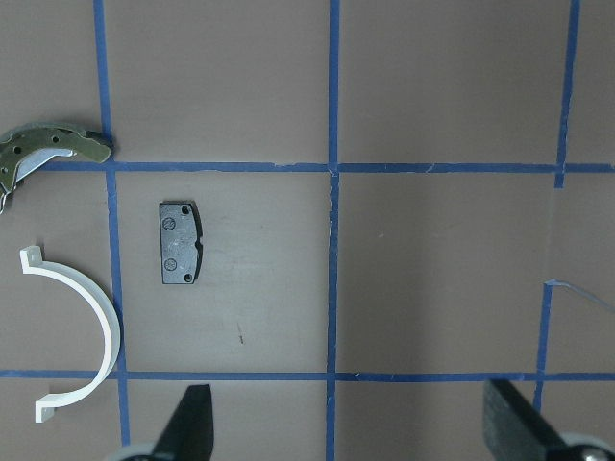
Query: So how far away from us is the surface at (431, 367) in this picture in inches? No need to be exact. Just the number.
Result: 20
Query: So how far away from us is the surface at (96, 250) in this picture in inches? No need to be exact. Just the number.
Result: 19
Query: I want to know how far the surface at (290, 429) is from the surface at (431, 367). In inches, please. No need to be exact. Just the number.
Result: 7
Query: In this picture, how far from the camera is the surface at (385, 301) in inches? No need to be exact. Just the number.
Result: 20
Query: camera to the surface at (431, 66) distance pls
In inches, please. No need to be exact. Just the number.
Result: 18
Query: Where along the depth axis is the surface at (208, 279), counting from the camera in inches? No need to be exact. Just the number.
Result: 19
Query: depth from camera for the surface at (346, 331)
In inches, please. No need to be exact. Just the number.
Result: 20
Query: How far away from the viewer does the surface at (290, 429) sit in inches? No need to be exact. Just the number.
Result: 21
